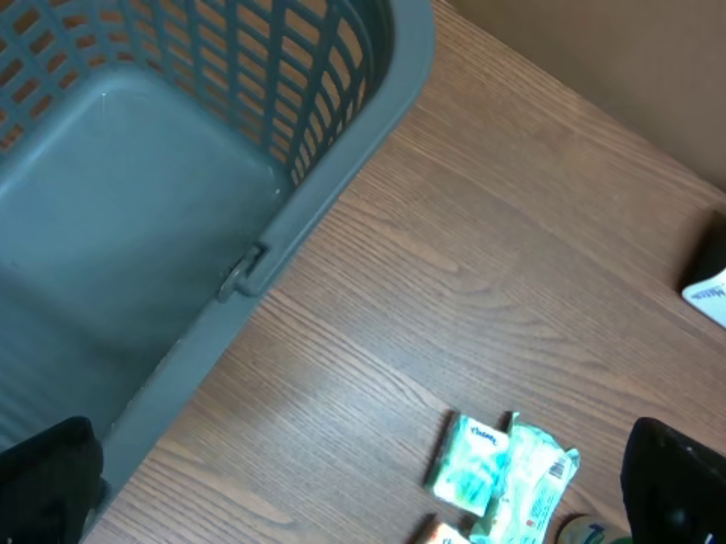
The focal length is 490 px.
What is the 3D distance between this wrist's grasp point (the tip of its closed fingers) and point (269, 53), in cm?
29.0

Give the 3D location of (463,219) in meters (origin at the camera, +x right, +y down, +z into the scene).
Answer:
(0.103, -0.054, 0.513)

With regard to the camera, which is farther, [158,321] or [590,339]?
[590,339]

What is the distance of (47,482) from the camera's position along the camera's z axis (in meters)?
0.08

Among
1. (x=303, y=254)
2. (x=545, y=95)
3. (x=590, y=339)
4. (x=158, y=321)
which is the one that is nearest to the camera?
(x=158, y=321)

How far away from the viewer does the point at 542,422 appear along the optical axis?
1.601 ft

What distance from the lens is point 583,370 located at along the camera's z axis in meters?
0.51

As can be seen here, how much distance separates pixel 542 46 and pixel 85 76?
0.48 m

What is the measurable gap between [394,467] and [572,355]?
0.700ft

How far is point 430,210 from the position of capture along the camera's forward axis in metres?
0.51

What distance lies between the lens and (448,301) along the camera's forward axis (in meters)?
0.49

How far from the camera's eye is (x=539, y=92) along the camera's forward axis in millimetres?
558

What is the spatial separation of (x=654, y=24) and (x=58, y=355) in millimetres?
615

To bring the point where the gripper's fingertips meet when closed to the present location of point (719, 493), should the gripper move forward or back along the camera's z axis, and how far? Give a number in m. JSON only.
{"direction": "back", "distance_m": 0.028}

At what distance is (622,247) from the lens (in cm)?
54.0

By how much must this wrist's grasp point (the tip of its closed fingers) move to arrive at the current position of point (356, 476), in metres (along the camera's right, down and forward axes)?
(-0.001, 0.153, 0.352)

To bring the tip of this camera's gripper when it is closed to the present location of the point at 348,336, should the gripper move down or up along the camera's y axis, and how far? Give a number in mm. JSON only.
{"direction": "down", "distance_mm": 27}

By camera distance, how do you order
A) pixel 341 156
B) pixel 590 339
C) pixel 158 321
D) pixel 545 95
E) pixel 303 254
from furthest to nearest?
1. pixel 545 95
2. pixel 590 339
3. pixel 303 254
4. pixel 158 321
5. pixel 341 156

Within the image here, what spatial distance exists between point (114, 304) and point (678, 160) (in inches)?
24.22

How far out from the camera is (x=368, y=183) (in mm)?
502

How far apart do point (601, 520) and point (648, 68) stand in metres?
0.45

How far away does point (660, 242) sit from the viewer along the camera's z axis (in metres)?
0.55

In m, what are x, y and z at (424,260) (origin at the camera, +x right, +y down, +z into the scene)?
(0.061, -0.011, 0.498)

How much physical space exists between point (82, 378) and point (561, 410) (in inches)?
17.43

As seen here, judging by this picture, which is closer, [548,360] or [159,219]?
[159,219]

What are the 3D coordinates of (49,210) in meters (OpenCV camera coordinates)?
(-0.272, -0.053, 0.412)

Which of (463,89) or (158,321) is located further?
(463,89)
